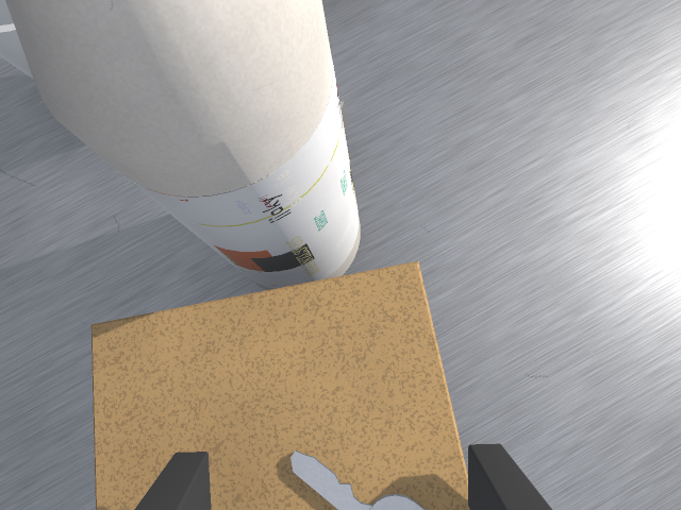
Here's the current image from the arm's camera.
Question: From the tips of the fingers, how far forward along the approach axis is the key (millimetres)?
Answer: Estimated 6 millimetres.

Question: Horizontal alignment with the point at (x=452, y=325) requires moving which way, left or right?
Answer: Right, no doubt.

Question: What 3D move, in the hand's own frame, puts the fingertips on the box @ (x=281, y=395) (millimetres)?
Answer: You'd move 18 millimetres to the left, 16 millimetres up and 20 millimetres forward.

